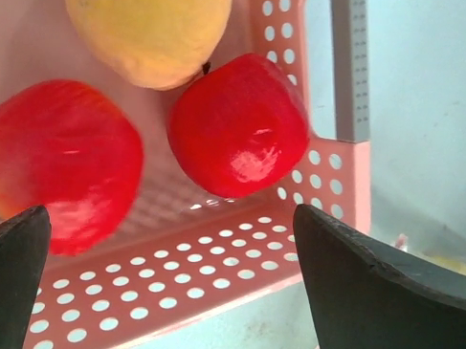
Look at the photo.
Query: how wide would u say the red fruit at (238, 133) is
(Unit: centimeters)
Result: 7.4 centimetres
Query: What's the distance from my viewpoint to the red fruit at (238, 133)? (Unit: centimeters)
Result: 20.3 centimetres
